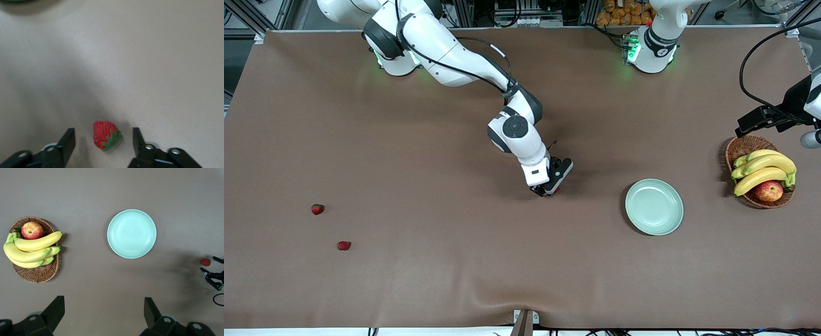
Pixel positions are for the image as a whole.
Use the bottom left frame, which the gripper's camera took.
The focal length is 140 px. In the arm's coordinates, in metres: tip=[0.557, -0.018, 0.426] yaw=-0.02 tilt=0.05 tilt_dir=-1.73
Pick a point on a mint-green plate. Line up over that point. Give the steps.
Mint-green plate: pixel (131, 233)
Going straight down, the gripper lands at: (111, 254)
Offset right in the image: about 0.086 m
Offset up in the image: about 0.086 m
Image right, in the arm's axes = (cos(yaw), sin(yaw)) = (cos(-0.02), sin(-0.02)) = (1.000, -0.020)
Image up, in the arm's axes = (-sin(yaw), cos(yaw)) = (0.020, 1.000)
Move = offset right * image right + offset up * image up = 0.086 * (1.000, -0.020) + 0.086 * (0.020, 1.000) = (0.088, 0.084) m
Target = tip + move = (0.557, -0.018) + (0.088, 0.084) = (0.645, 0.066) m
Distance to move = sqrt(0.088^2 + 0.084^2) = 0.122 m
Lined up to begin with (within 0.02 m)? 0.122 >= 0.02, so no
